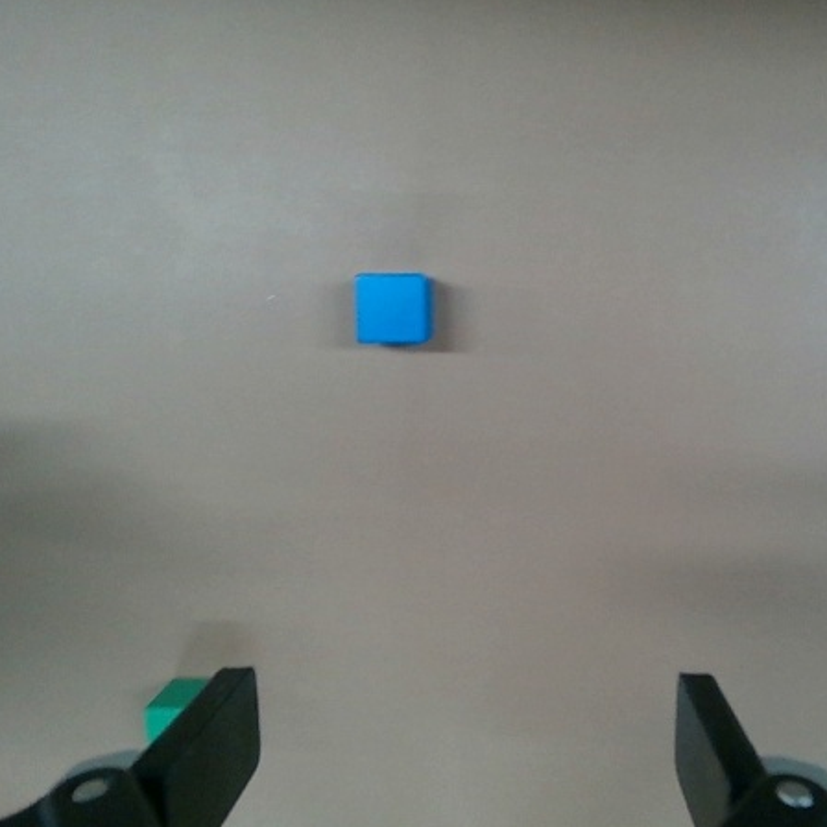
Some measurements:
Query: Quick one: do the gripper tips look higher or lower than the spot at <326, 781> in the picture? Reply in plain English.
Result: In the picture, the gripper tips appear higher than the spot at <326, 781>.
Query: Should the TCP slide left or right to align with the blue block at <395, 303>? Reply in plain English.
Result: Relative to the end effector, the blue block at <395, 303> falls on the left.
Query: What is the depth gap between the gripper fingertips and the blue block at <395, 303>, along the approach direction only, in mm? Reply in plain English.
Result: The forward offset of the blue block at <395, 303> from the gripper's fingertips along the approach axis is 358 mm.
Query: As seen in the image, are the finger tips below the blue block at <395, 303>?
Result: Yes.
